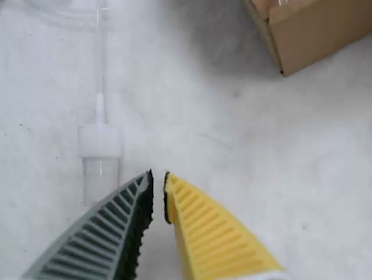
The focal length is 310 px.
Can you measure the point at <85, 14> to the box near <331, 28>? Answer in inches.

6.4 in

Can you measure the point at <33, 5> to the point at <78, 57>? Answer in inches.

2.9 in

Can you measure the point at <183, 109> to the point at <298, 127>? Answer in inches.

2.4 in

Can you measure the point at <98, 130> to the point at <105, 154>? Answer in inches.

0.6 in

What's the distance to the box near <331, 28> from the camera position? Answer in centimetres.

12.1 cm

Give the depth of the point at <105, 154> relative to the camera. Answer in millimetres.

189 mm

